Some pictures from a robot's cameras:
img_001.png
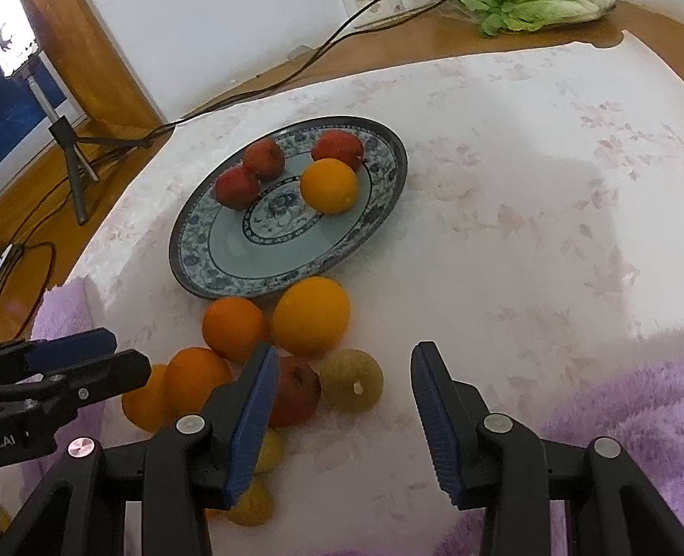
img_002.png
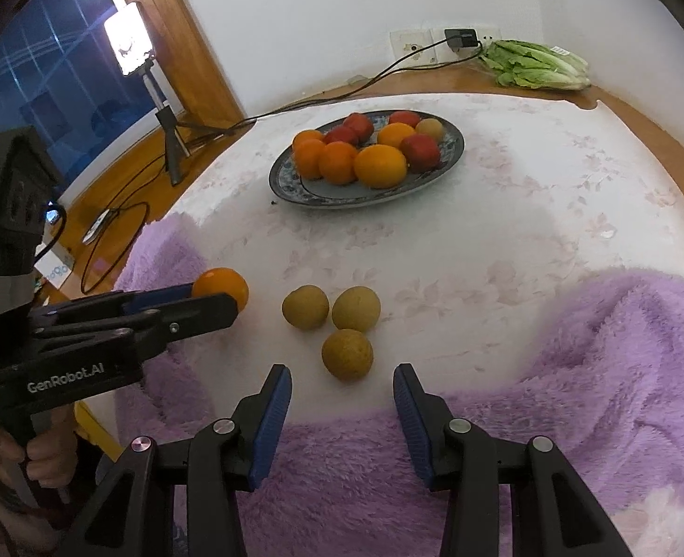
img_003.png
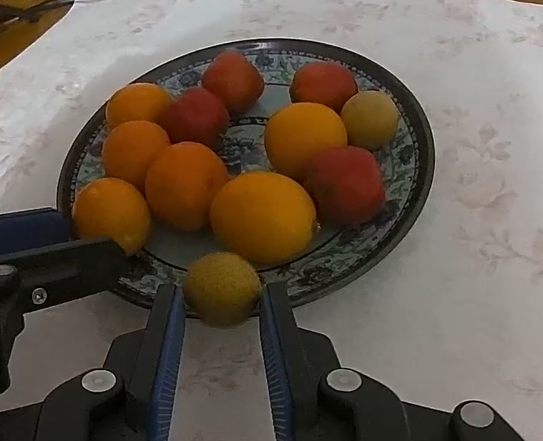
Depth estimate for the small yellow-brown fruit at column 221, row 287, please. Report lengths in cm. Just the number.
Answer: 12.2
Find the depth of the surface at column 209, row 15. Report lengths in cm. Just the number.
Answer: 33.0
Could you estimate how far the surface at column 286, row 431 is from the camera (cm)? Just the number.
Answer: 7.7
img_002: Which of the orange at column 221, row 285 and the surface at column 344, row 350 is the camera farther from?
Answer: orange at column 221, row 285
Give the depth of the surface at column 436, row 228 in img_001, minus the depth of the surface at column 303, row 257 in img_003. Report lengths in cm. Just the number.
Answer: 3.7
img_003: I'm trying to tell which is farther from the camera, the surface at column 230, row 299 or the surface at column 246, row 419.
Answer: surface at column 246, row 419
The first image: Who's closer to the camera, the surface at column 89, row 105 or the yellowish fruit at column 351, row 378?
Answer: yellowish fruit at column 351, row 378
